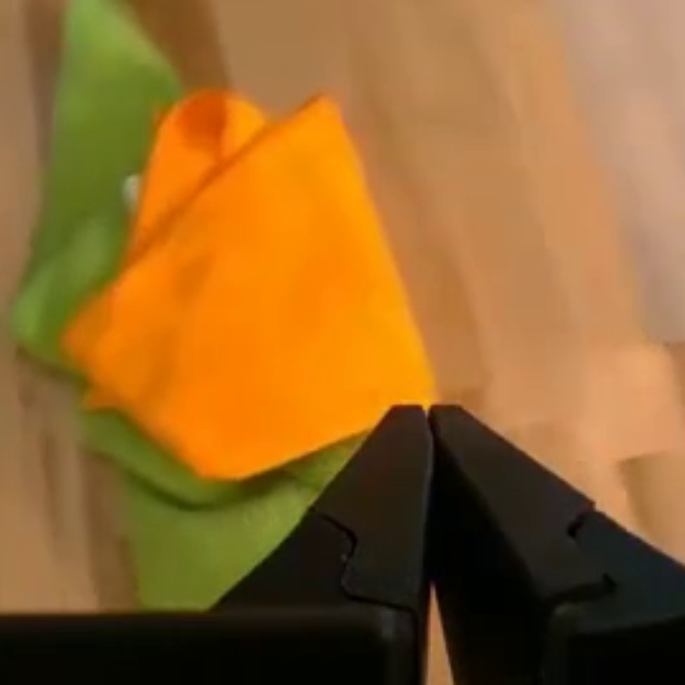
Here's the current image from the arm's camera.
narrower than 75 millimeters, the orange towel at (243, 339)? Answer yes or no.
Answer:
no
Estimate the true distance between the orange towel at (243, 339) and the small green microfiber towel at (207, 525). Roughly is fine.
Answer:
65 millimeters
